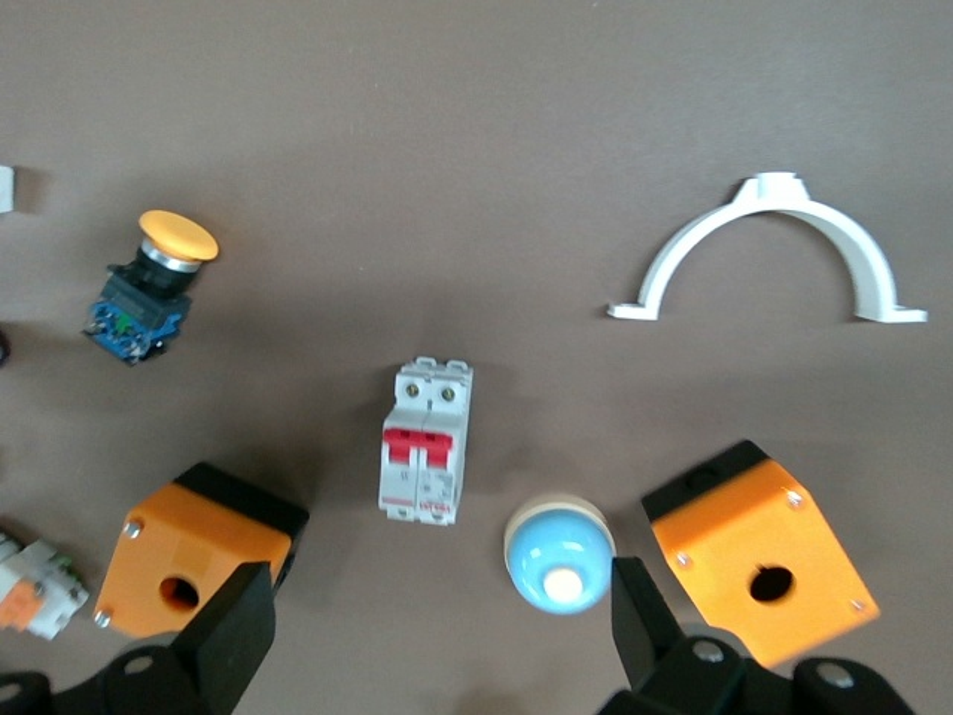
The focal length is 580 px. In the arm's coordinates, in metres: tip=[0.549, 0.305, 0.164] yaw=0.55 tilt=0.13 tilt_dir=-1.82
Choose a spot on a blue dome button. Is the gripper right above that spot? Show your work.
Blue dome button: at (556, 553)
Spot straight below the gripper: (485, 403)
Offset right in the image ≈ 0.039 m
Offset up in the image ≈ -0.071 m
Image right, in the arm's axes = (cos(yaw), sin(yaw)) = (cos(0.55), sin(0.55)) = (0.853, 0.523)
Image up, in the arm's axes = (-sin(yaw), cos(yaw)) = (-0.523, 0.853)
Move = offset right × image right + offset up × image up = 0.039 × (0.853, 0.523) + (-0.071) × (-0.523, 0.853) = (0.070, -0.040) m
New position = tip + move = (0.549, 0.305) + (0.070, -0.040) = (0.619, 0.265) m
Distance to move = √(0.070² + (-0.040)²) = 0.081 m
Lined up (within 0.02 m)? 0.081 ≥ 0.02, so no
